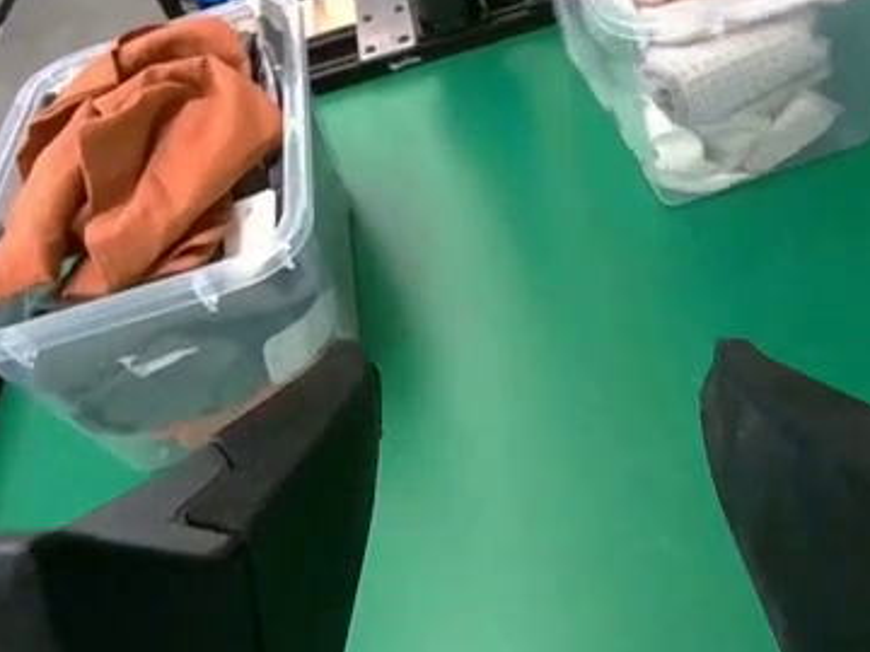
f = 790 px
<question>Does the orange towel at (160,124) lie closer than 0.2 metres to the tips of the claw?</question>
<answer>no</answer>
